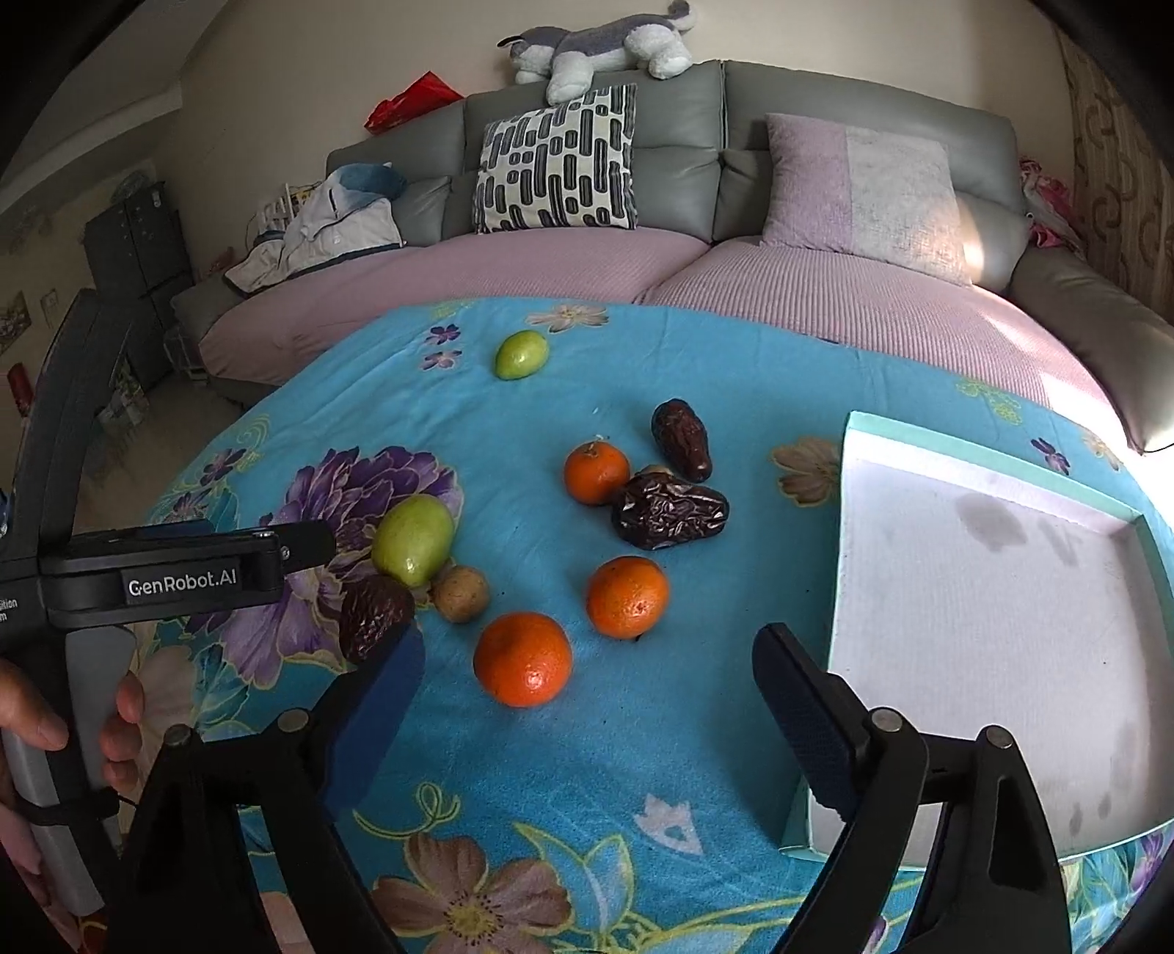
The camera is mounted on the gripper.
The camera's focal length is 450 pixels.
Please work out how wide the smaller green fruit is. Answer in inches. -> Looks like 2.0 inches.
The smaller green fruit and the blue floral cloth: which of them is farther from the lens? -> The smaller green fruit is deeper.
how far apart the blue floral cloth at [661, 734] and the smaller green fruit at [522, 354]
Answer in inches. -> Roughly 11.8 inches.
